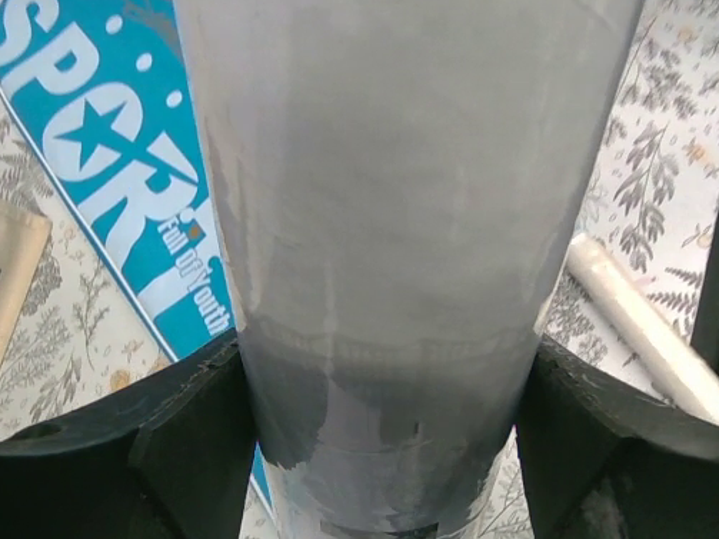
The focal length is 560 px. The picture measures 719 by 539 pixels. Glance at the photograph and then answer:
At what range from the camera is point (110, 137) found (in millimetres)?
516

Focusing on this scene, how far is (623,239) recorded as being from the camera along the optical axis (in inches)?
14.22

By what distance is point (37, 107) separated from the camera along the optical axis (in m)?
0.550

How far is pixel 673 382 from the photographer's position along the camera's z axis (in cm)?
31.1

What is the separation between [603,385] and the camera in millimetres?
96

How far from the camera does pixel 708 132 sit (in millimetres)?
363

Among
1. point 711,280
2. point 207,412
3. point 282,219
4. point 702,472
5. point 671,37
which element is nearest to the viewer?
point 702,472

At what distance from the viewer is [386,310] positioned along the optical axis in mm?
78

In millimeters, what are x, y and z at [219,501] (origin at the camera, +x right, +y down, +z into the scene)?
(-27, 45, 109)

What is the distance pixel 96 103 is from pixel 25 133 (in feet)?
0.252

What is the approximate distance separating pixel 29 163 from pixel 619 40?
61.1 cm

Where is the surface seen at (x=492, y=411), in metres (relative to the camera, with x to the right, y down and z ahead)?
(0.024, 0.026, 0.101)

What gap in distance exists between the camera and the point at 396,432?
9.5 centimetres

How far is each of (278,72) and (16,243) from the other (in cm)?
53.0

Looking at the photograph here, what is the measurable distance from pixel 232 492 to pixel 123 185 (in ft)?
1.418

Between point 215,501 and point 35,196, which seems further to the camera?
point 35,196

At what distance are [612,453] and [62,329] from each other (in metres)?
0.499

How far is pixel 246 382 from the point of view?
0.402 feet

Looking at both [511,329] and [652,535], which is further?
[511,329]

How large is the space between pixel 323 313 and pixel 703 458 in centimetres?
5.0

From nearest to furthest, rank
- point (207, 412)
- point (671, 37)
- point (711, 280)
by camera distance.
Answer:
point (207, 412) → point (711, 280) → point (671, 37)

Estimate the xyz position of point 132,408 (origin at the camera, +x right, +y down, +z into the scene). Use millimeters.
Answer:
(-35, 21, 88)

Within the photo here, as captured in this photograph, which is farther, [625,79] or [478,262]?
[625,79]
